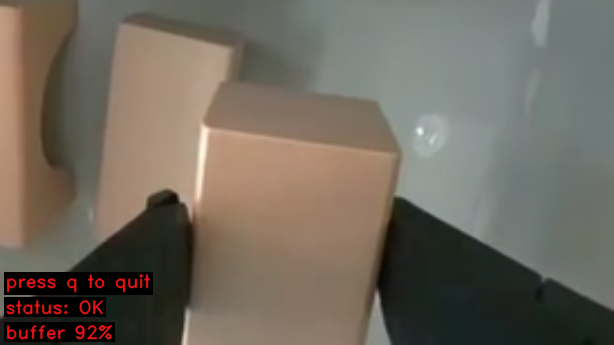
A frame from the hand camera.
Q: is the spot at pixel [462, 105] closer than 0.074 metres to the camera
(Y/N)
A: N
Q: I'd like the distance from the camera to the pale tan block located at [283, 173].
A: ~0.096 metres
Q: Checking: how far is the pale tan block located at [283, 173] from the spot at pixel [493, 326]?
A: ~0.037 metres
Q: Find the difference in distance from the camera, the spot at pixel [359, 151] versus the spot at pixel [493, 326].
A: ~0.024 metres
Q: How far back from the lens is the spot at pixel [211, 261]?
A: ~0.099 metres
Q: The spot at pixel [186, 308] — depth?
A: ~0.101 metres
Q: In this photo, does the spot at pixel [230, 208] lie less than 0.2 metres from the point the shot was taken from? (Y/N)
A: Y
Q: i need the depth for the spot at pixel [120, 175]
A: ~0.158 metres
